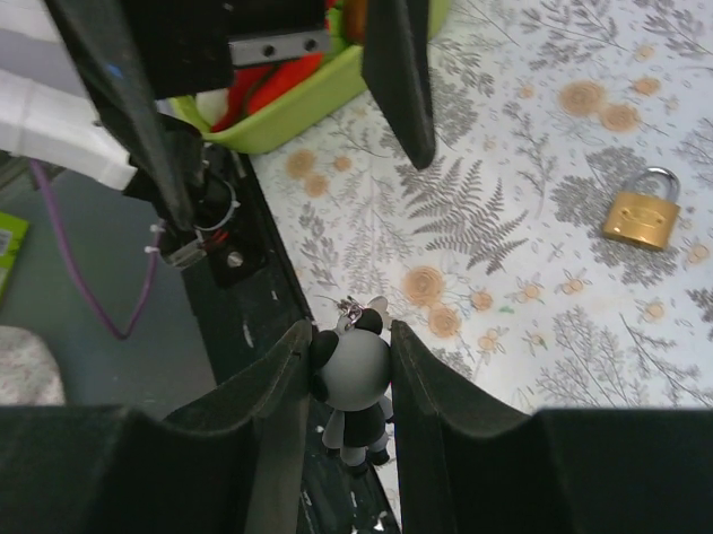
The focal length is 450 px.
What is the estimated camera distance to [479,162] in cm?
44.5

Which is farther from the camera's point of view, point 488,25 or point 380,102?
point 488,25

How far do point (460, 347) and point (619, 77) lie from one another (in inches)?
11.76

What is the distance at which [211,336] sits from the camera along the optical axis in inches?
19.66

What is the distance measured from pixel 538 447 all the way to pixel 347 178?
47.6 centimetres

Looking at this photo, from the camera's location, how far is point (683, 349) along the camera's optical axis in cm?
33.9

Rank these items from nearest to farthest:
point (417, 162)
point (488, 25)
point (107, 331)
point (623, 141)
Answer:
point (417, 162), point (623, 141), point (488, 25), point (107, 331)

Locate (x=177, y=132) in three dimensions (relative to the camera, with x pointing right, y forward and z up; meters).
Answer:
(-0.173, 0.429, 0.130)

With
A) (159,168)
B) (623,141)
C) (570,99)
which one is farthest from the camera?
(570,99)

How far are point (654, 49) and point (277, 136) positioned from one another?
0.389 meters

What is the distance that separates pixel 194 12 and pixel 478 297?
0.318 metres

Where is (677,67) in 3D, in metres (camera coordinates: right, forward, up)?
(0.294, 0.404, 0.183)

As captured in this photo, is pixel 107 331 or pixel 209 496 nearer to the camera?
pixel 209 496

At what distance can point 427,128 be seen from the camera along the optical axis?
0.168 metres

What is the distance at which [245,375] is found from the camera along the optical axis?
0.096 m

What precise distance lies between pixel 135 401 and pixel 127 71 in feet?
1.552

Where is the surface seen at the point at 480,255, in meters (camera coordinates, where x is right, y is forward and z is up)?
(0.117, 0.417, 0.011)

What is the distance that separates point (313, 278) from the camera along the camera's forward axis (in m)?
0.474

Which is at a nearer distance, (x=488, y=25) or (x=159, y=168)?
(x=159, y=168)

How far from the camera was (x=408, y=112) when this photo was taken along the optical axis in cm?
17.5

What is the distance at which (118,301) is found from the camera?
57.0 cm

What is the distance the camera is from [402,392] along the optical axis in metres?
0.101

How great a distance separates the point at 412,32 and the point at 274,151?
40.6 cm
